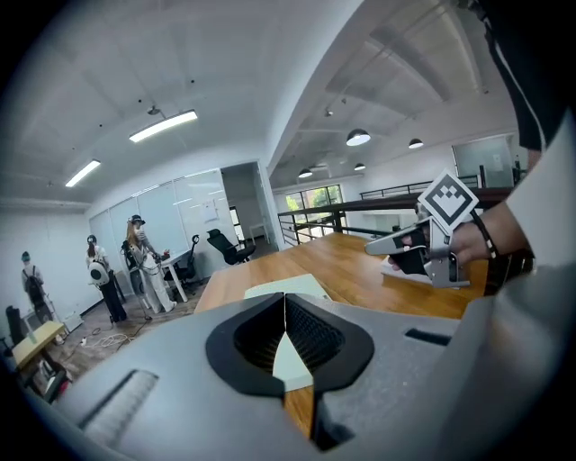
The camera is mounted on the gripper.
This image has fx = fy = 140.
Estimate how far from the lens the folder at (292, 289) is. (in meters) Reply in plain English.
In this image, the depth of the folder at (292, 289) is roughly 0.42 metres.
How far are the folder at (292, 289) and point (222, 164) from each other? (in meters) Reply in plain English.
As the crow flies, the folder at (292, 289) to point (222, 164) is 3.17 metres.
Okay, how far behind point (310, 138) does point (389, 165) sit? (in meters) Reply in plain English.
In this image, point (389, 165) is behind point (310, 138) by roughly 0.80 metres.
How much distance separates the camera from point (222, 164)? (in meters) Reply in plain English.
The estimated depth of point (222, 164) from the camera is 2.73 metres.
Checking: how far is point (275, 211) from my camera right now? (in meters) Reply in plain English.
Point (275, 211) is at a depth of 3.15 metres.
